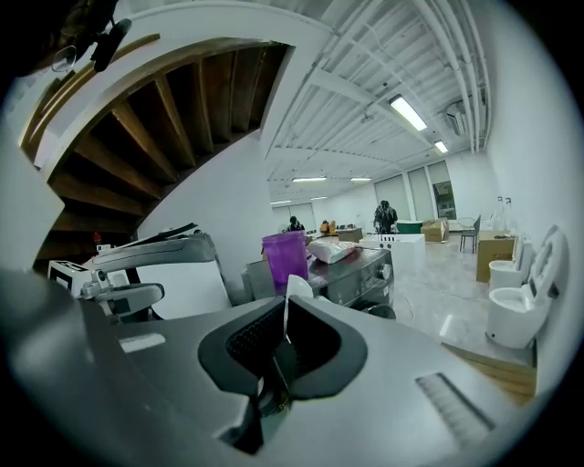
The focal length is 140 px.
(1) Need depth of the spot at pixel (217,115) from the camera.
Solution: The distance from the camera to the spot at pixel (217,115) is 40.8 inches.
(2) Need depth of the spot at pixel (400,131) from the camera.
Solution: The distance from the camera to the spot at pixel (400,131) is 83.4 inches.
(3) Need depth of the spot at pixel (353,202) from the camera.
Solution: The distance from the camera to the spot at pixel (353,202) is 205.0 inches.
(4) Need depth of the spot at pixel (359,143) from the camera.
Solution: The distance from the camera to the spot at pixel (359,143) is 105.3 inches.
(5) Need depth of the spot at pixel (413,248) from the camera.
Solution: The distance from the camera to the spot at pixel (413,248) is 82.8 inches.
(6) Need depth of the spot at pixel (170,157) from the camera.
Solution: The distance from the camera to the spot at pixel (170,157) is 40.0 inches.
